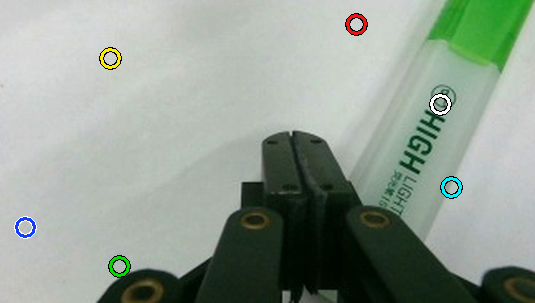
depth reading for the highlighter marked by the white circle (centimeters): 11.4
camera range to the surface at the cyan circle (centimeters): 11.4
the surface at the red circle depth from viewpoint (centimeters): 12.8
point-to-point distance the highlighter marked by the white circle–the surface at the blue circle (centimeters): 13.8
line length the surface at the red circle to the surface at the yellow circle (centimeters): 8.9
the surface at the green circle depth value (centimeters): 11.1
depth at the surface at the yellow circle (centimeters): 12.6
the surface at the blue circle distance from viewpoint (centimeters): 11.4
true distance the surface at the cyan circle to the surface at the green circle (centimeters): 10.6
